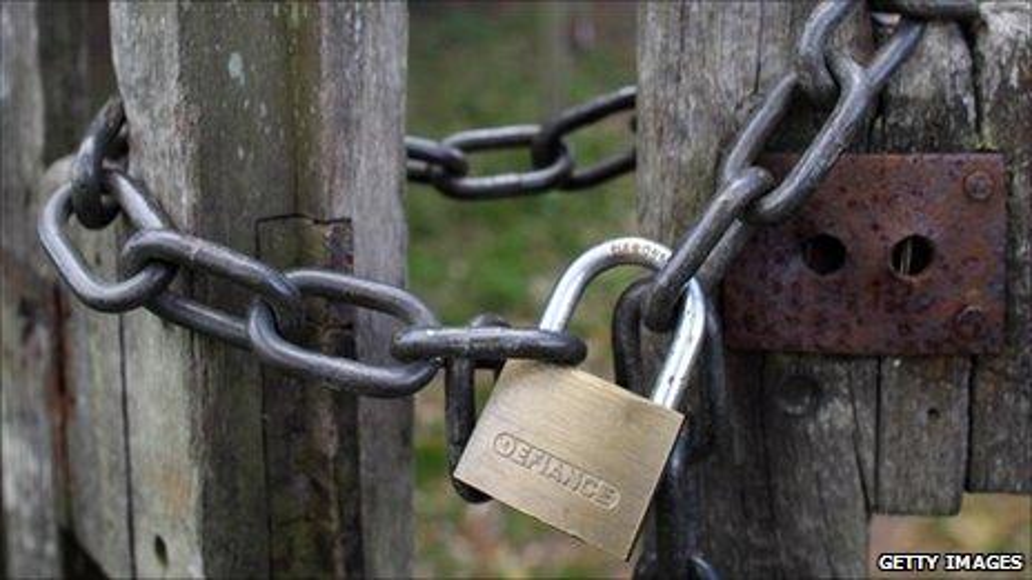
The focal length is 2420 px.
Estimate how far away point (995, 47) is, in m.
0.67
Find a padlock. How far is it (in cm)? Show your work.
Pixel: (583, 423)
Edge pixels: (543, 521), (659, 245)
Span in the image = √((659 − 543)² + (521 − 245)²) = 299 px
Actual span ≈ 7.8 cm
Depth = focal length × actual span / span in the image = 2420 × 7.8 / 299 = 63.1 cm
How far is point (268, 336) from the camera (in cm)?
63.8
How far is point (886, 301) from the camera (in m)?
0.67
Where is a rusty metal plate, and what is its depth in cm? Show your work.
Pixel: (877, 261)
Edge pixels: (723, 307), (1006, 223)
Span in the image = √((1006 − 723)² + (307 − 223)²) = 295 px
Actual span ≈ 8.2 cm
Depth = focal length × actual span / span in the image = 2420 × 8.2 / 295 = 67.3 cm
